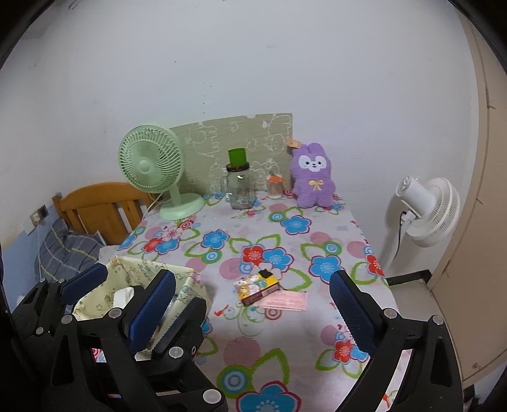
> Determine the vector, in m, from the camera's origin to the pink paper slip, with components along x right, y down, z forward.
0.063, 0.145, 0.313
